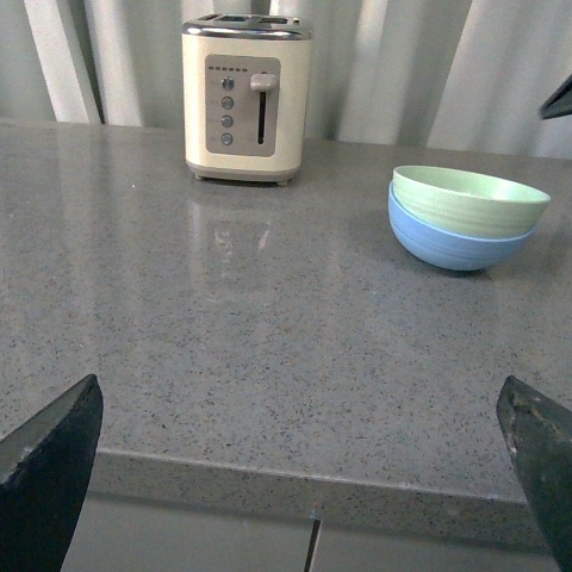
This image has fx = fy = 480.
How far must I push the gripper forward so the fingertips line up with the green bowl located at (467, 203) (inches)? Digits only.
Answer: 11.3
Measure the sideways offset of the green bowl located at (467, 203) from the jaws. (Unit: inches) Digits only. Use signs: + is right.
Answer: 6.5
What's the forward offset of the blue bowl located at (451, 250) from the fingertips along the tool axis (inches)? Digits only.
Answer: 11.6
Side of the blue bowl located at (451, 250) with respect to the end effector: left or right?
Answer: right
